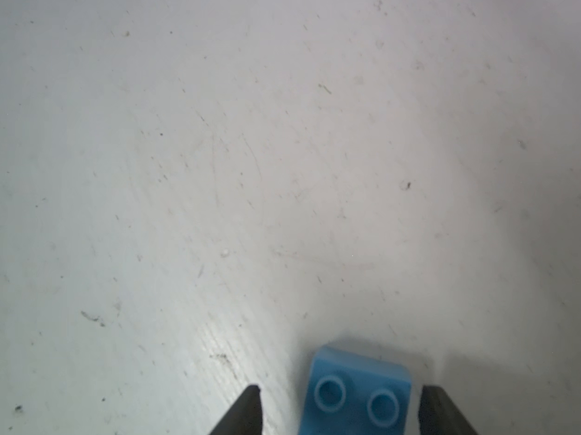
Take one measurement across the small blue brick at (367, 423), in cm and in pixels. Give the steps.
Real size ~ 3.0 cm
Edges: (303, 411), (403, 431)
Size in the image = sqrt((403 - 303)**2 + (431 - 411)**2) = 102 px
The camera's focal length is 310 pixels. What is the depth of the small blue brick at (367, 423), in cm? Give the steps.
Depth = focal length * real size / size in the image = 310 * 3.0 / 102 = 9.1 cm
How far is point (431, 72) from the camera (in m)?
0.132
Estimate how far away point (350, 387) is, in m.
0.095
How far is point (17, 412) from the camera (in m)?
0.120
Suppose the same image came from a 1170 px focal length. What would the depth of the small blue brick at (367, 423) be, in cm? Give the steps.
Depth = focal length * real size / size in the image = 1170 * 3.0 / 102 = 34.4 cm
